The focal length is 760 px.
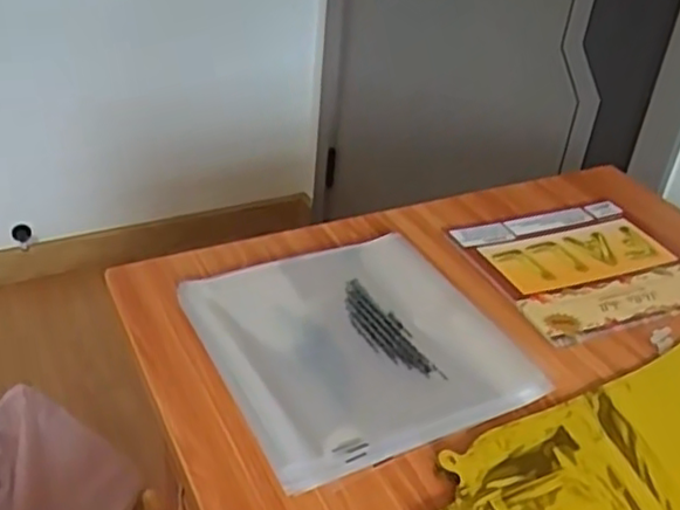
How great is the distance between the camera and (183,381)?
20.46 inches

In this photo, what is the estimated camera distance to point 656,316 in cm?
61.8

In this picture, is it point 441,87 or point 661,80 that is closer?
point 661,80

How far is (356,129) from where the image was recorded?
1750 millimetres

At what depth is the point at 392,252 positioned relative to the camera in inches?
25.52

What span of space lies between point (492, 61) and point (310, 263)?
1.114 metres

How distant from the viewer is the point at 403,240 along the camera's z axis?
0.664 meters

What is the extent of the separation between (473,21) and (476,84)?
0.449 ft

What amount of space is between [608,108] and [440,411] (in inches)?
27.22

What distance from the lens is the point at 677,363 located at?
1.875 ft

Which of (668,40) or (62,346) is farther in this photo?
(62,346)

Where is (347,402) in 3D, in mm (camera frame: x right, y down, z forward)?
(5, 98, 506)

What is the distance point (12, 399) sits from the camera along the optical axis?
1.087 meters

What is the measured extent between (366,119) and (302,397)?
131.4 cm

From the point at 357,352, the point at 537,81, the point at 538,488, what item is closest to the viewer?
the point at 538,488

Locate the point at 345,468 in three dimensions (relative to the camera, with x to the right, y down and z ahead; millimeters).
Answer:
(4, 131, 466)

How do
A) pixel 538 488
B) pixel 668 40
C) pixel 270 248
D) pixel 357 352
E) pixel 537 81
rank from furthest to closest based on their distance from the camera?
pixel 537 81 > pixel 668 40 > pixel 270 248 > pixel 357 352 > pixel 538 488

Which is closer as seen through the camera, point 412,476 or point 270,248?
point 412,476

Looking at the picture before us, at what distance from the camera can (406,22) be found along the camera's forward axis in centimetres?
160.7

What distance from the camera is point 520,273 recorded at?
650 millimetres

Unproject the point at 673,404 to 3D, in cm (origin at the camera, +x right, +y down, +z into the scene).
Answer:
(23.0, 10.3, 53.4)

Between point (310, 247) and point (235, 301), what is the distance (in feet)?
0.342

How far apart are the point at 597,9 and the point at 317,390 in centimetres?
76.8
